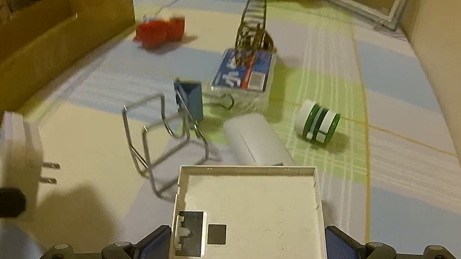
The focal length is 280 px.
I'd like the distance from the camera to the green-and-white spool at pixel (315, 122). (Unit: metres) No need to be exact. about 0.22 m
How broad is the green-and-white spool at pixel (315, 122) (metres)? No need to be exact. about 0.03 m
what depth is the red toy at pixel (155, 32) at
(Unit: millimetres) about 313 mm
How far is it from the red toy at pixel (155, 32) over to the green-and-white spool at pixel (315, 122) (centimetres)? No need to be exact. about 24 cm
